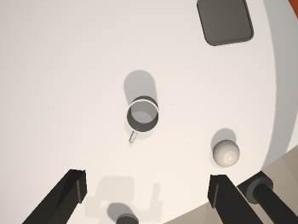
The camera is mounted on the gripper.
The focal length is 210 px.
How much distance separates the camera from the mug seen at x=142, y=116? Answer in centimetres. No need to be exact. Its depth is about 50 centimetres.
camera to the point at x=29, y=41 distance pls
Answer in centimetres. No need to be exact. Estimated at 48 centimetres.
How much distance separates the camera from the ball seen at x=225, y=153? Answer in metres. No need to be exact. 0.45 metres from the camera.
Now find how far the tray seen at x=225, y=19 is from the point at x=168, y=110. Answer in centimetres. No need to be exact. Roughly 26 centimetres.
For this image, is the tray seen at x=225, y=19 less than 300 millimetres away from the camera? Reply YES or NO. NO.
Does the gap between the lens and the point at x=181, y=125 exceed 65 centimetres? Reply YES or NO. NO.
